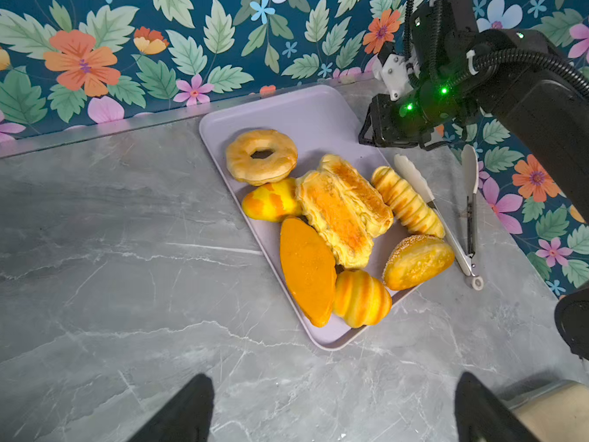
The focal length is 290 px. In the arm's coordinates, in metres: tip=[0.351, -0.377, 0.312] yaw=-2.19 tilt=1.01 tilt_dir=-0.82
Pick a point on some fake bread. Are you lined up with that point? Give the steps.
Fake bread: at (338, 211)
Going straight down, the gripper lands at: (259, 397)
Error right in the image ≈ 0.074 m
Error up in the image ≈ 0.203 m
Image right, in the arm's axes = (cos(yaw), sin(yaw)) = (cos(-2.19), sin(-2.19)) = (-0.580, -0.814)
Image up, in the arm's axes = (-sin(yaw), cos(yaw)) = (0.814, -0.580)
Move = error right × image right + error up × image up = 0.074 × (-0.580, -0.814) + 0.203 × (0.814, -0.580) = (0.122, -0.178) m
New position = tip + move = (0.351, -0.377) + (0.122, -0.178) = (0.473, -0.555) m
Distance to move = √(0.122² + (-0.178)²) = 0.216 m
Lined up (within 0.02 m)? 0.216 ≥ 0.02, so no
